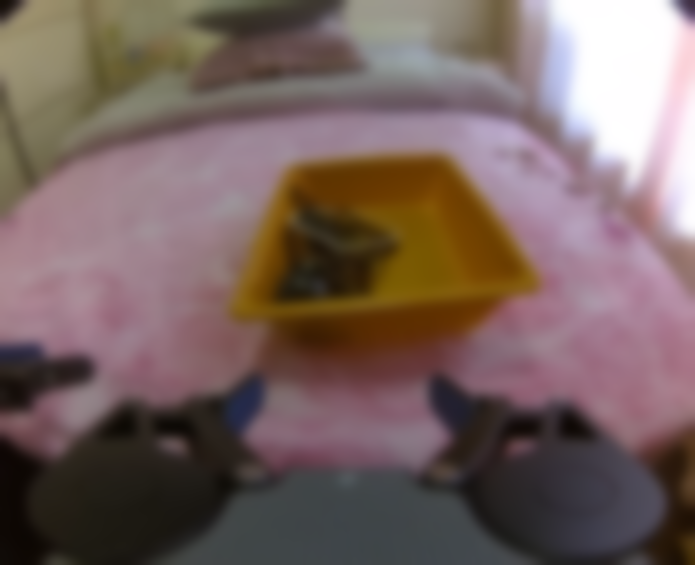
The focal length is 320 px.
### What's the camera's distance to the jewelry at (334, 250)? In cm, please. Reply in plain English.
The camera sees the jewelry at (334, 250) at a depth of 28.7 centimeters.

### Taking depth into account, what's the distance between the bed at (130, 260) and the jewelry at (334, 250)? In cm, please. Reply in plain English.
The jewelry at (334, 250) lies at a distance from the bed at (130, 260) of about 27.2 centimeters.

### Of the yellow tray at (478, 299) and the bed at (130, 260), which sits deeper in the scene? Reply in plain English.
Comparing how far the yellow tray at (478, 299) and the bed at (130, 260) are from the camera, the farther is the bed.

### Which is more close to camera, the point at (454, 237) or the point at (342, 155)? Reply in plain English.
Of the point at (454, 237) and the point at (342, 155), the camera is closer to the point at (454, 237).

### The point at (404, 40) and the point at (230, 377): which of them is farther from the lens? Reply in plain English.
From the camera's viewpoint, the farther of the point at (404, 40) and the point at (230, 377) is the point at (404, 40).

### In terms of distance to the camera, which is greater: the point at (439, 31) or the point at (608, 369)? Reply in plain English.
Between the point at (439, 31) and the point at (608, 369), the more distant from the lens is the point at (439, 31).

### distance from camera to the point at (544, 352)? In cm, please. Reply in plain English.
The distance between the lens and the point at (544, 352) is 22.9 centimeters.

